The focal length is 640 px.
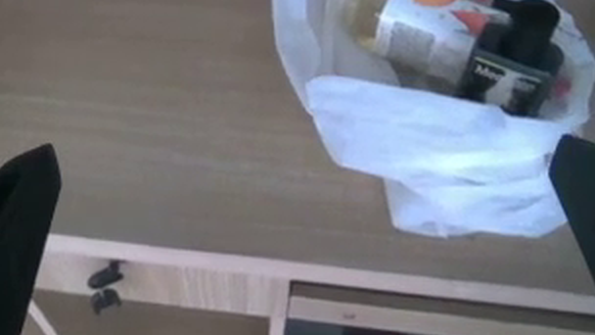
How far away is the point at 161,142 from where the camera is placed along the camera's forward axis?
0.539 meters

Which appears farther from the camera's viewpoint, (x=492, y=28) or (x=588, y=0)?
(x=588, y=0)

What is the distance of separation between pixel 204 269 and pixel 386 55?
0.231 meters

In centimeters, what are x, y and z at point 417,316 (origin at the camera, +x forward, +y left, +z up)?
(59.0, -10.6, -13.5)

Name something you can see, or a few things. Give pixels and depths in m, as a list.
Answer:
- white plastic shopping bag (439, 120): 0.404 m
- fruit label (421, 18): 0.563 m
- dark pump bottle (507, 49): 0.485 m

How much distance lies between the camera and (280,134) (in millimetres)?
553

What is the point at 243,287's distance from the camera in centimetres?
56.1

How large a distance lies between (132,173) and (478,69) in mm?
279

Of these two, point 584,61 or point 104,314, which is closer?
point 584,61

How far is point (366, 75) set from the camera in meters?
0.514

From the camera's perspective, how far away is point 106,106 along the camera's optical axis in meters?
0.557

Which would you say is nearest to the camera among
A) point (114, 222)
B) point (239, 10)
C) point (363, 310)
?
point (114, 222)

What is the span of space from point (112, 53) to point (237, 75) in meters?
0.119

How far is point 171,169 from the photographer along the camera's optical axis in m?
0.524

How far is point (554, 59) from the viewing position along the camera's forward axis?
19.28 inches

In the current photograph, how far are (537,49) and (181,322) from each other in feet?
2.534

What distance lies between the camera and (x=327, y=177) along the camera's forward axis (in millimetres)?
531

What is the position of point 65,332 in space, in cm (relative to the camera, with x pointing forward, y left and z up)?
(80.3, 29.8, -21.1)
